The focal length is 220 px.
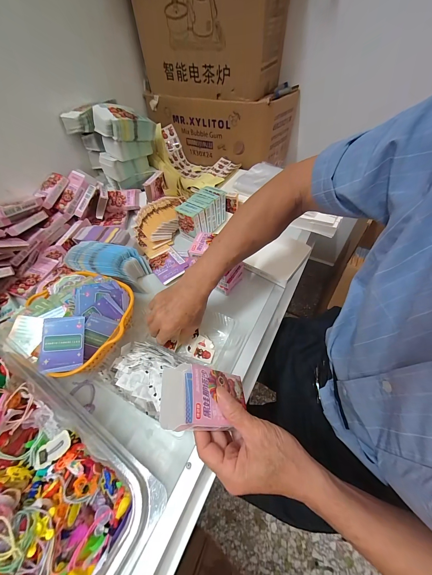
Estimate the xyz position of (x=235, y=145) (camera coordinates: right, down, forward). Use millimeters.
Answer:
(75, -549, 866)

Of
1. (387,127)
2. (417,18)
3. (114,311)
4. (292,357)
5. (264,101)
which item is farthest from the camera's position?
(417,18)

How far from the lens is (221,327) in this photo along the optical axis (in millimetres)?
471

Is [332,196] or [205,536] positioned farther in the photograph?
[205,536]

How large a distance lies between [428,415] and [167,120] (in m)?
1.176

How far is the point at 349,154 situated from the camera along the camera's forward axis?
0.268 meters

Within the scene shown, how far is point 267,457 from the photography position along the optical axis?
236 millimetres

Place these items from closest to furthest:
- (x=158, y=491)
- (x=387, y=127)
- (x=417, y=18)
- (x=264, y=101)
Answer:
1. (x=387, y=127)
2. (x=158, y=491)
3. (x=264, y=101)
4. (x=417, y=18)

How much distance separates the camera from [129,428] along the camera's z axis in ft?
1.239

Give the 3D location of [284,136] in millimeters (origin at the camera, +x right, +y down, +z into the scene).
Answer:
(275, -611, 906)

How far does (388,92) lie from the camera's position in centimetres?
101.7

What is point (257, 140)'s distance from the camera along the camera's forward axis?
83.9cm

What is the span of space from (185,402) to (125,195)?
0.695 meters

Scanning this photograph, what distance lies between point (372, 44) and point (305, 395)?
3.834ft

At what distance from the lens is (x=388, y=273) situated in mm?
235

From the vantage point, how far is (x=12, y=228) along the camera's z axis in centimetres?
58.4

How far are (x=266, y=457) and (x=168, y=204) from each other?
2.240 feet

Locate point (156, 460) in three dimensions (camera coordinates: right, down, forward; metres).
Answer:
(-0.093, 0.272, 0.352)

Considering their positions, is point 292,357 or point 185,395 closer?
point 185,395

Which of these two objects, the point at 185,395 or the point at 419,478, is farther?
the point at 185,395

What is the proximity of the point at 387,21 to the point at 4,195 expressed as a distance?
4.778 ft

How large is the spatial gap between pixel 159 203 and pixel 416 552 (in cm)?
81.7

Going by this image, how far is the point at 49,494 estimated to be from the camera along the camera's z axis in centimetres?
29.0
